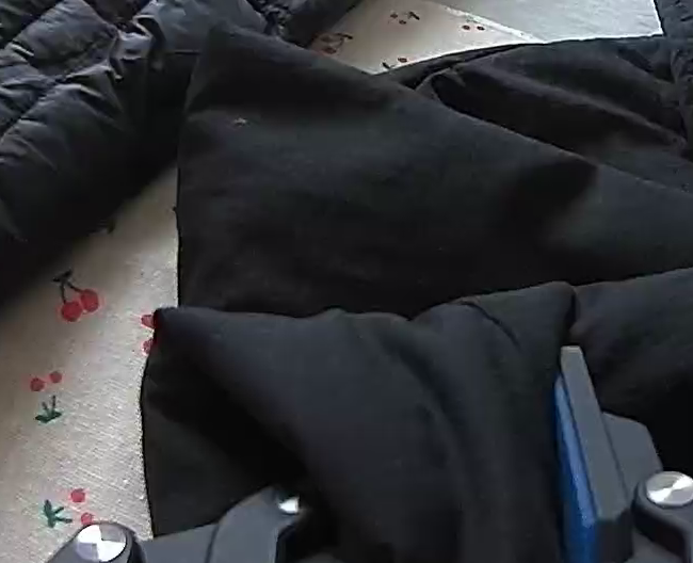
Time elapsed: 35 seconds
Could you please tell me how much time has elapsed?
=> 35 seconds
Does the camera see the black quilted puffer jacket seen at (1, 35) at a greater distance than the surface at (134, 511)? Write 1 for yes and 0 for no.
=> 1
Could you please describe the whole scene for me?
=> Dark garments or fabrics are lying on a pale cloth printed with red cherries and green leaves. A quilted dark item is at the upper left, and a smooth black fabric lies folded across the middle. Parts of a grey gripper, one with a blue pad, are visible along the bottom edge.
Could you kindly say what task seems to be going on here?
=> The gripper seems to be handling or folding a piece of clothing.
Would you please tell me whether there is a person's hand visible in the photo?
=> No, there isn't.
